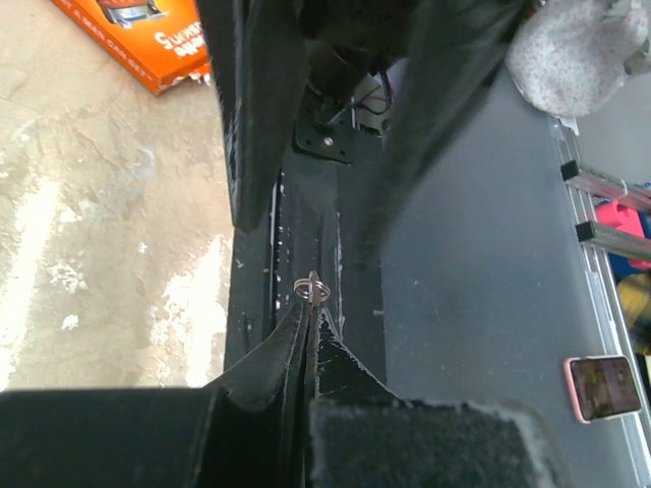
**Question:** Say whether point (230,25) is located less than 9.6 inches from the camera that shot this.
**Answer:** Yes

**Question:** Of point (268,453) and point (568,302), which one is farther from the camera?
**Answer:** Point (568,302)

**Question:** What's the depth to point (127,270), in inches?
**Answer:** 11.7 inches

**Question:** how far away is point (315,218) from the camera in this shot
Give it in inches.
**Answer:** 15.4 inches

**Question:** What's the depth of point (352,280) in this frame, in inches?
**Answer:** 15.3 inches

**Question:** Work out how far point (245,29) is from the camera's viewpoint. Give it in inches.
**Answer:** 3.8 inches

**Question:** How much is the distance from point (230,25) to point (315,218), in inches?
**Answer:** 11.6 inches

